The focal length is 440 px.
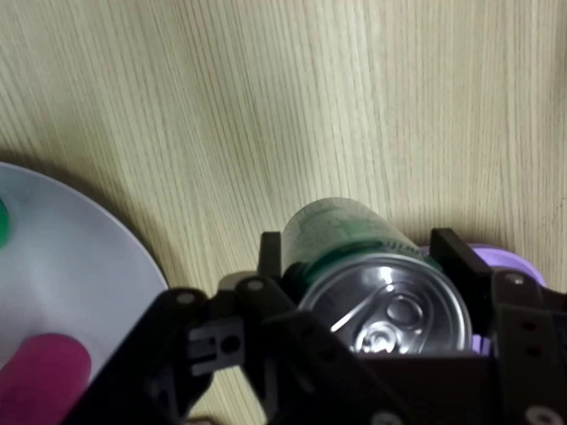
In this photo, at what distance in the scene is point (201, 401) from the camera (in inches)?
14.90

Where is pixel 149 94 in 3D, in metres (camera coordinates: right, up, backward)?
(-0.086, 0.076, -0.281)

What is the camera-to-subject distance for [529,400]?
73 millimetres

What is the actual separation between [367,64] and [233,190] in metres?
0.121

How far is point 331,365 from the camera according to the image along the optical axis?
8.6 centimetres

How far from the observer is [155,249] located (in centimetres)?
32.3

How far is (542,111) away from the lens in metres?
0.303

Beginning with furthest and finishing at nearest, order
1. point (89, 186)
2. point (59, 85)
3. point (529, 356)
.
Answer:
1. point (89, 186)
2. point (59, 85)
3. point (529, 356)

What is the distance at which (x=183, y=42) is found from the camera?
0.270 m

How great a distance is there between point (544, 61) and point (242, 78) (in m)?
0.195

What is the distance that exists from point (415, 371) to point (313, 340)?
0.072 feet

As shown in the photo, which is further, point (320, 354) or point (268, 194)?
point (268, 194)

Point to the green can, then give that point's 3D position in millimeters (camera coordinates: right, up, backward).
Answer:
(333, 228), at (18, -6, -166)

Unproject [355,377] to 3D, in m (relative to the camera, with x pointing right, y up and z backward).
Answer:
(0.013, -0.030, -0.080)

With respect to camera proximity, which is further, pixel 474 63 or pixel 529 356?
pixel 474 63

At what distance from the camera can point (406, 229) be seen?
33.0 centimetres

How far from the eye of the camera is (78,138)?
288 mm

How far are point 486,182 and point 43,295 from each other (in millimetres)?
333
